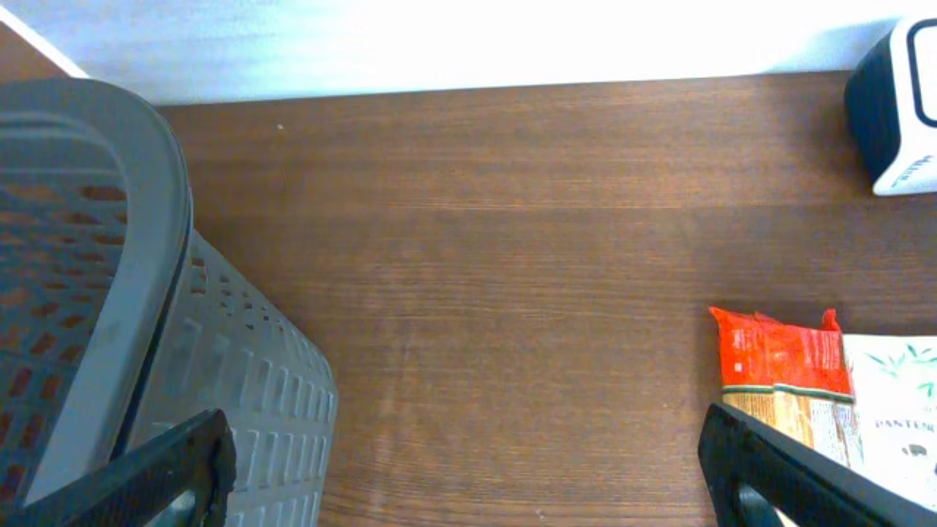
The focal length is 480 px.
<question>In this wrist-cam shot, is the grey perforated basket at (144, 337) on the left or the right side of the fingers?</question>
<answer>left</answer>
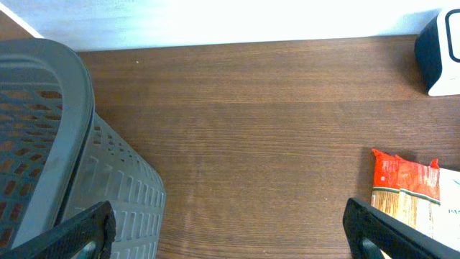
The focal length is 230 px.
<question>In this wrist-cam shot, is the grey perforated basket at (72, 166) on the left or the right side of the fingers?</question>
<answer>left</answer>
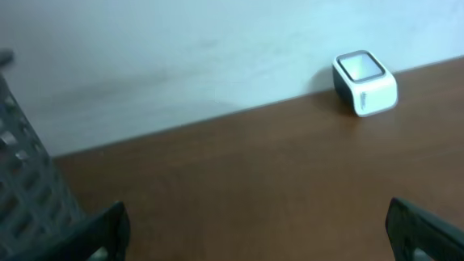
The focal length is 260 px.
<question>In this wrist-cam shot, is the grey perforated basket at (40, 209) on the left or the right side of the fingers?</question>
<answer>left</answer>
